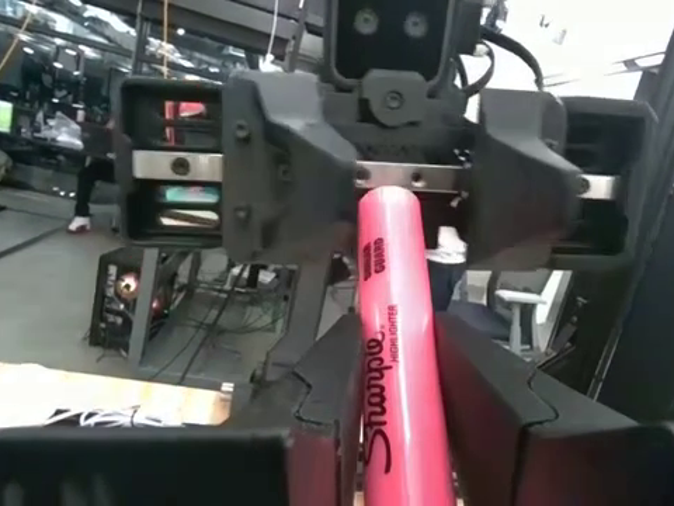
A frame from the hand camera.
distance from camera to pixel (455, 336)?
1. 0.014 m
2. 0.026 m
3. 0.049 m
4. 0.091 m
4
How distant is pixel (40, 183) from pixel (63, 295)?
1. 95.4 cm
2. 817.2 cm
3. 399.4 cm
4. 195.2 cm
4
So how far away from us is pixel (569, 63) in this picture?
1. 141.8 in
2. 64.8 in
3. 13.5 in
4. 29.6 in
1
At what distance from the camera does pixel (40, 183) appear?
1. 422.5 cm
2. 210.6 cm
1
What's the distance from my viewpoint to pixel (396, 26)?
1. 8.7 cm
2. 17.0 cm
2
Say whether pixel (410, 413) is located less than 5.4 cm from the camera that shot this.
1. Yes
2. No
2
